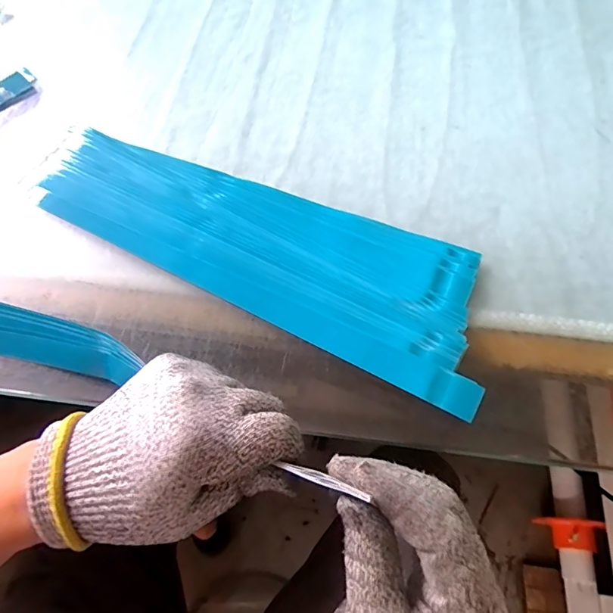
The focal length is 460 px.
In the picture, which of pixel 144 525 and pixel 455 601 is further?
pixel 144 525

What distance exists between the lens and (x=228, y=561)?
97.6 centimetres

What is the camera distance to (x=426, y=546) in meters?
0.182

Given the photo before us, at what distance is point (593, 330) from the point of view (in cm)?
34.5

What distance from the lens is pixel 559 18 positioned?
0.518m

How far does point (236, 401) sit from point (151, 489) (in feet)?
0.169

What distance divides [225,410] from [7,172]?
0.432 m

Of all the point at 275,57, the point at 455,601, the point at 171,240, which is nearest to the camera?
the point at 455,601

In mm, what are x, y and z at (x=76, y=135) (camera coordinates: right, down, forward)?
(-262, -194, 526)

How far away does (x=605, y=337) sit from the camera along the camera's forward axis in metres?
0.343

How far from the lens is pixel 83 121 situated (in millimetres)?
518

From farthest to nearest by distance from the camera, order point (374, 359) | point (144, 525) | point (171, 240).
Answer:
point (171, 240) > point (374, 359) > point (144, 525)

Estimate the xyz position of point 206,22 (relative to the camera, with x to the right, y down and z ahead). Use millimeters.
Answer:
(-110, -312, 506)

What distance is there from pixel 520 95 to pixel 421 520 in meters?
0.440

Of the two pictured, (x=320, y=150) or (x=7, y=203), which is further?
(x=7, y=203)

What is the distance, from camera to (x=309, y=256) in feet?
1.187

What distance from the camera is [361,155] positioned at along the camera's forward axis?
0.423m

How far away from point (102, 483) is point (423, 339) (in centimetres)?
21.8

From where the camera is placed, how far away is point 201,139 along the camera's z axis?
1.411ft

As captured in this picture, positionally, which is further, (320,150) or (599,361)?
(320,150)

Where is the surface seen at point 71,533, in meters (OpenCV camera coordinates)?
(-0.108, 0.104, 0.212)

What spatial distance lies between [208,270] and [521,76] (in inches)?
15.04

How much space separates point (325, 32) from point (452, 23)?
0.142m
